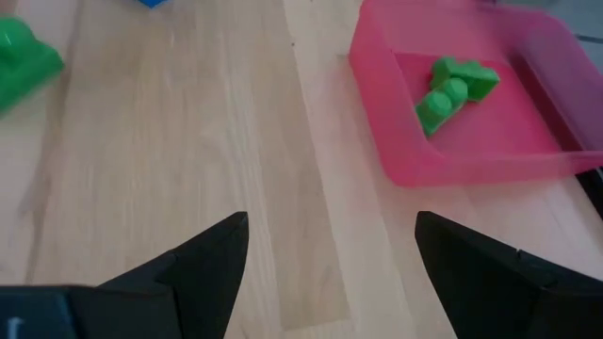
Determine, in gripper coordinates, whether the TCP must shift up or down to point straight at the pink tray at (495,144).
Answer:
Down.
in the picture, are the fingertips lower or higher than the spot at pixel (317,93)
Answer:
Lower.
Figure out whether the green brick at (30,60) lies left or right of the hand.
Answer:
Left.
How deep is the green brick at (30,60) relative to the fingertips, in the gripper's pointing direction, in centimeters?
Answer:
Roughly 11.9cm.
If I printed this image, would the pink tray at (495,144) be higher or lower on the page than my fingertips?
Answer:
Higher.
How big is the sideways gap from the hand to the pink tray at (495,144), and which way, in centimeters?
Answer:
18.9cm to the right.
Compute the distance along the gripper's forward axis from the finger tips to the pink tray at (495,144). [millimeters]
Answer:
Roughly 209mm.
